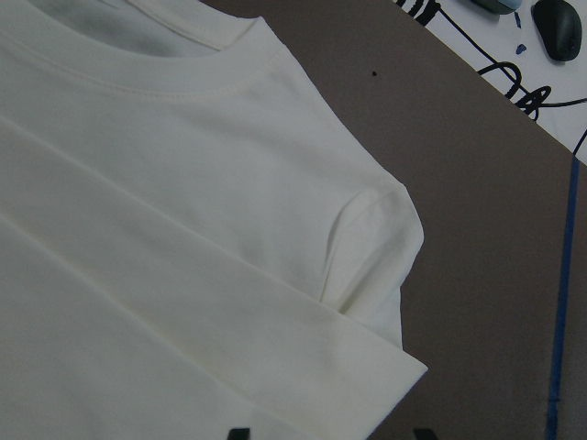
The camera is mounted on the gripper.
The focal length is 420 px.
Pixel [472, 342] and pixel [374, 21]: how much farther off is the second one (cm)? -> 4.3
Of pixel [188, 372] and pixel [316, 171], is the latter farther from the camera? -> yes
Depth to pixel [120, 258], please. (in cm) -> 19.0
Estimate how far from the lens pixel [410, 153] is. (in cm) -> 29.5
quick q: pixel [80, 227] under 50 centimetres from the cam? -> yes
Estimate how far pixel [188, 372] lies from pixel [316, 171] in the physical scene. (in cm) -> 13.1
